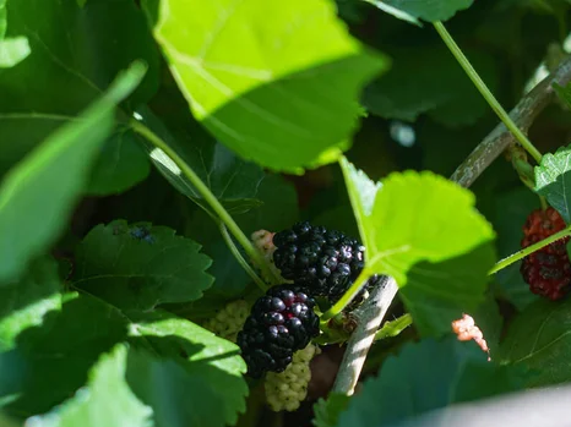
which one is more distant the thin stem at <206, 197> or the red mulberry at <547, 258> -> red mulberry
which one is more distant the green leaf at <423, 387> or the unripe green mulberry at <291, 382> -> unripe green mulberry
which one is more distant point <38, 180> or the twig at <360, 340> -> twig at <360, 340>
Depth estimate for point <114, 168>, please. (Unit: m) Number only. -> 0.291
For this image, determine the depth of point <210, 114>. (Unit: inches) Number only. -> 10.6
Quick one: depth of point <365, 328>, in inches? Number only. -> 12.2
